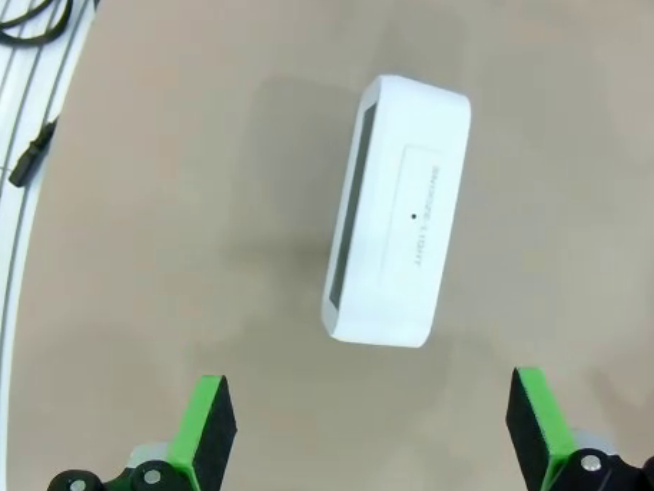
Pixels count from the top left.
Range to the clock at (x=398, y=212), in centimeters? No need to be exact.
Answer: 24
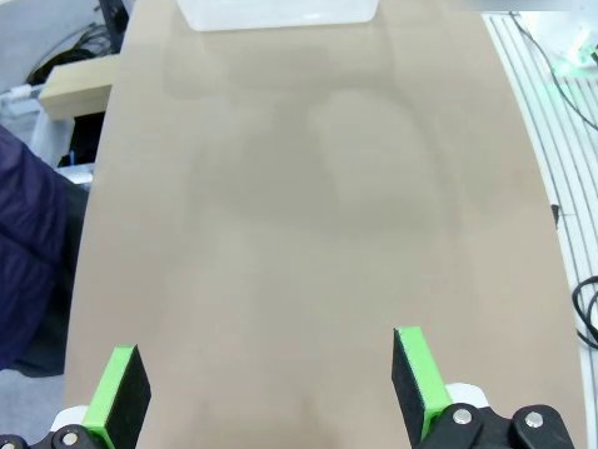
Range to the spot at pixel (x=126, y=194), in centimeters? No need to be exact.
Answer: 55
